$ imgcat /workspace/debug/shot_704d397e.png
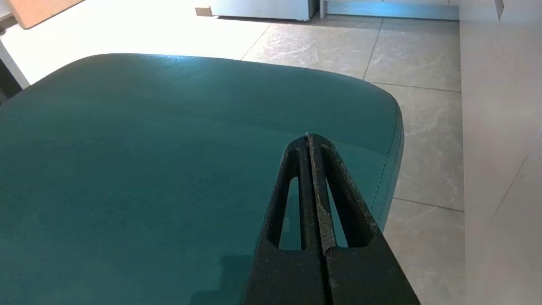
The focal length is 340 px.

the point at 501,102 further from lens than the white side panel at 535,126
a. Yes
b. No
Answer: a. Yes
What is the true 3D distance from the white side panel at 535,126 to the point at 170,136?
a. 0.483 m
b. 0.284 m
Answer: a. 0.483 m
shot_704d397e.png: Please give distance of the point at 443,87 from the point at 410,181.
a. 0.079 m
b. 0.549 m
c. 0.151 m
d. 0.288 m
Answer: b. 0.549 m
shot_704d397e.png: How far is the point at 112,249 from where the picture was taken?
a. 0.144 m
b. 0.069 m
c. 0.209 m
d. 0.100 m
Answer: c. 0.209 m
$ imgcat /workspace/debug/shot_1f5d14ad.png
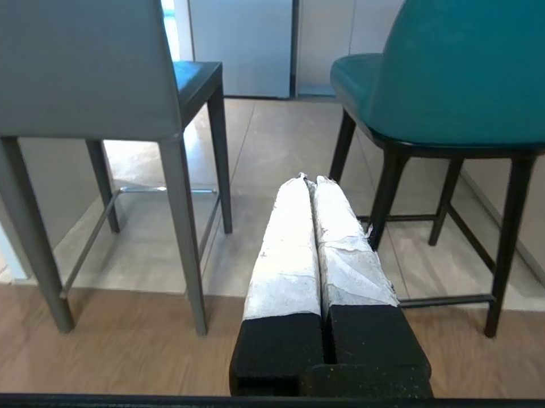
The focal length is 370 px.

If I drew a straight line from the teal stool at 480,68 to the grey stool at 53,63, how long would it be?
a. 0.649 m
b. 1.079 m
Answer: a. 0.649 m
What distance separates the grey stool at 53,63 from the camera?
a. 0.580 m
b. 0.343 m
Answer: a. 0.580 m
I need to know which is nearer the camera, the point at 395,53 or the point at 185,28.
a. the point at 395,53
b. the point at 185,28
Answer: a. the point at 395,53
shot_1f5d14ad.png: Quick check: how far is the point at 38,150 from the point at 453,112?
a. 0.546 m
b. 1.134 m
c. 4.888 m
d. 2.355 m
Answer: b. 1.134 m
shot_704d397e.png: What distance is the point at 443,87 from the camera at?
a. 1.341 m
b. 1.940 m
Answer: a. 1.341 m
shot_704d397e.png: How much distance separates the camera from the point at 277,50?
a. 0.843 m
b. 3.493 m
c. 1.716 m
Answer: c. 1.716 m
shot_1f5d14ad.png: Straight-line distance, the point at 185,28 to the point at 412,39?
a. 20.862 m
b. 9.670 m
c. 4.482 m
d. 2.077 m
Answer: d. 2.077 m
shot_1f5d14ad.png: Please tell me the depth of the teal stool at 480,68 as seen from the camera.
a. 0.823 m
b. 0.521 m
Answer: b. 0.521 m
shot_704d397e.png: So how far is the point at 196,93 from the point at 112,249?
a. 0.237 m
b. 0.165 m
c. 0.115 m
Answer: b. 0.165 m
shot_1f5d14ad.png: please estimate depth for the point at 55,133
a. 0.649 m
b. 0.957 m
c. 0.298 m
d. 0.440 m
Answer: a. 0.649 m
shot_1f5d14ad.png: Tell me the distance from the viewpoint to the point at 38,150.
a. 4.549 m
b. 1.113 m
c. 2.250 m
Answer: b. 1.113 m
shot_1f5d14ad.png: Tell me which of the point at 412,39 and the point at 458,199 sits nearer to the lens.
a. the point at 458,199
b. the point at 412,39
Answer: b. the point at 412,39
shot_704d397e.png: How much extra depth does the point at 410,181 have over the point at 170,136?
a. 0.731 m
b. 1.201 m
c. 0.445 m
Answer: a. 0.731 m
